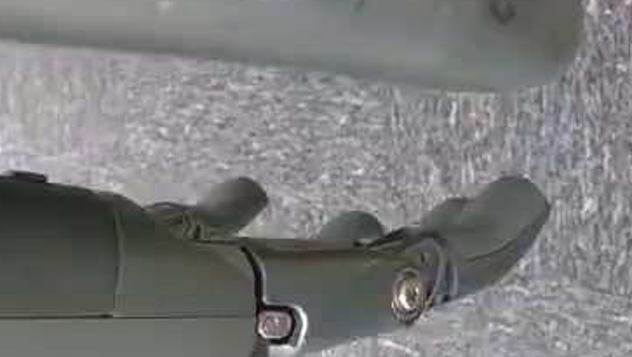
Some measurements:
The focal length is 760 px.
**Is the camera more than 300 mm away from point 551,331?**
Yes.

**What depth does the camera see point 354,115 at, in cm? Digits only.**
74.4

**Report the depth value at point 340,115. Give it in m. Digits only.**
0.756

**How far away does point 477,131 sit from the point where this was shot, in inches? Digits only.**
25.7

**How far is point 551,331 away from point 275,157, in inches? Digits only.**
13.7

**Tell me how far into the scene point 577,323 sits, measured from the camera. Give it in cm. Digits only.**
61.5

